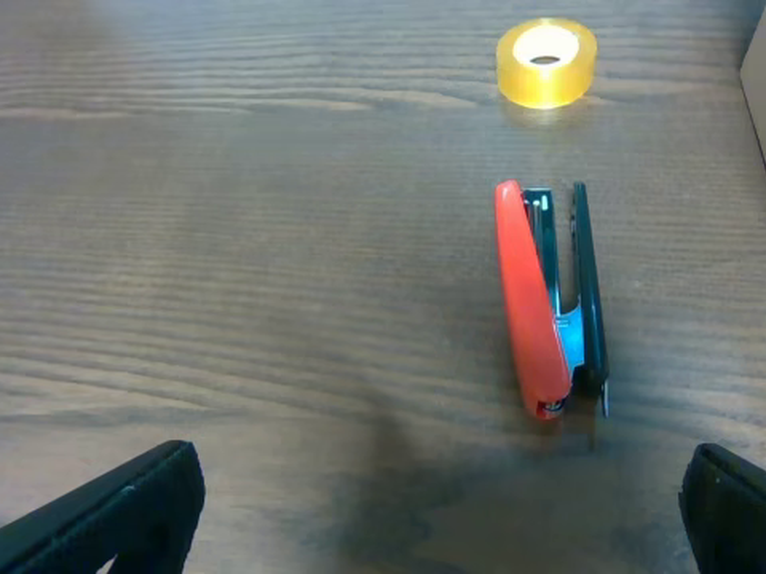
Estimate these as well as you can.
If you ran a tape measure from the lens to each object, which of the tape roll or the stapler would give the larger reading?

the tape roll

Which direction, right or left, do you sweep the tape roll to get it closer to the gripper, as the camera sees it?

left

Does the stapler miss out on being the less distant of it and the tape roll from the lens?

no

If the gripper was sweeping rightward in the camera view to line up with the stapler and stopped now, which describes its error, stopped short or overshot?

stopped short

Is 'go right' good advice for getting the gripper to the stapler, judging by the camera view?

yes

If the robot must leave behind whichever item appears nearer the bottom of the photo, which of the tape roll or the stapler does it take?

the tape roll

